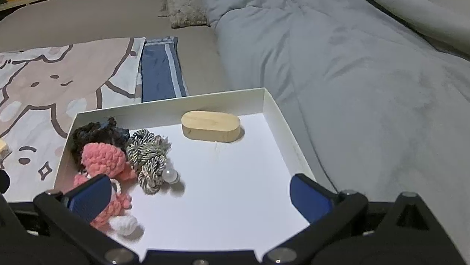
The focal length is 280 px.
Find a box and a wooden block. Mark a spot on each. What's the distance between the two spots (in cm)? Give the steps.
Box: at (231, 199), depth ≈ 34.1 cm
Wooden block: at (200, 125), depth ≈ 42.1 cm
Difference in the image plane ≈ 9.9 cm
Depth difference = 42.1 - 34.1 = 8.0 cm
Straight-line distance = sqrt(difference in the image plane^2 + depth difference^2) = sqrt(9.9^2 + 8.0^2) = 12.7 cm
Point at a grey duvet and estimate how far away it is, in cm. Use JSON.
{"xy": [380, 80], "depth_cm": 30.6}
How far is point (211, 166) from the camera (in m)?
0.386
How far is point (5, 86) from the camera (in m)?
0.558
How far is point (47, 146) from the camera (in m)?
0.427
